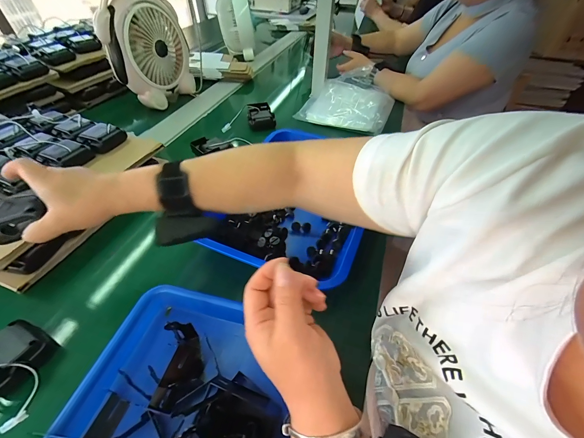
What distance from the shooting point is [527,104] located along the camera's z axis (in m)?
1.663

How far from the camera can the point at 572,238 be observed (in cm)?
15.2

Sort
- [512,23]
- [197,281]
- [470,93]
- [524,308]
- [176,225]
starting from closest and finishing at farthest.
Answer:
[524,308] < [176,225] < [197,281] < [512,23] < [470,93]

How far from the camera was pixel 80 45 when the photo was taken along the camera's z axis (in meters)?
0.781

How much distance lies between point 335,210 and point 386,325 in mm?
140

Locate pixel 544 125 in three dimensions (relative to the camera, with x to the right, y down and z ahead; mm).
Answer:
(162, -60, 170)

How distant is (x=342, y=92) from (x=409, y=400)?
0.784 metres

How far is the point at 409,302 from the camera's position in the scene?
26.3 cm

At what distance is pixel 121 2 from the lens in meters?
0.630

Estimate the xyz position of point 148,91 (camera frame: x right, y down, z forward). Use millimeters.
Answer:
(-400, -355, 740)

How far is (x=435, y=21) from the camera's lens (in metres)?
0.857

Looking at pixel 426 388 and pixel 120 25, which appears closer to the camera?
pixel 426 388

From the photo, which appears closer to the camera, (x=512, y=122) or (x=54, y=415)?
(x=512, y=122)

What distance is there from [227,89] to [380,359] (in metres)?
0.936

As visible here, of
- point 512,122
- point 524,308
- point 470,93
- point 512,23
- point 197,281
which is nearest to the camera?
point 524,308

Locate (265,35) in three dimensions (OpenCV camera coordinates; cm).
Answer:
(-18.1, -126.4, 183.7)

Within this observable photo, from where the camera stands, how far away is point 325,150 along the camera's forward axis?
308 millimetres

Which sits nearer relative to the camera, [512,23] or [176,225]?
[176,225]

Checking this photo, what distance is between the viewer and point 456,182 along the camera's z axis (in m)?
0.189

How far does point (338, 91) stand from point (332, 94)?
2.1cm

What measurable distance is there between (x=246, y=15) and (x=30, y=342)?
46.66 inches

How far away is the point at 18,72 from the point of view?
637mm

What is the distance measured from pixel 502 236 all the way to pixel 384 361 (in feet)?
0.562
